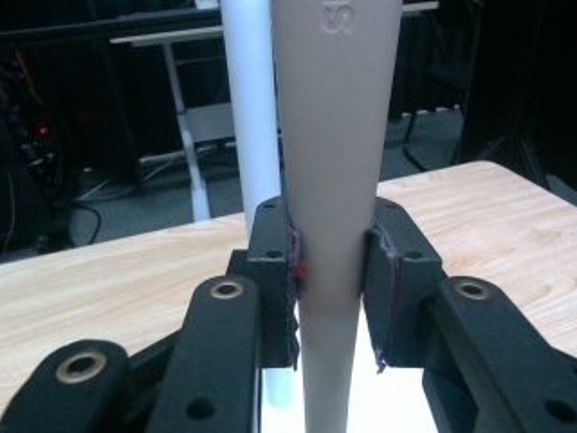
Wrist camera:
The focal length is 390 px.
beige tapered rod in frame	Yes.
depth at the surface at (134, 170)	69.2 inches.
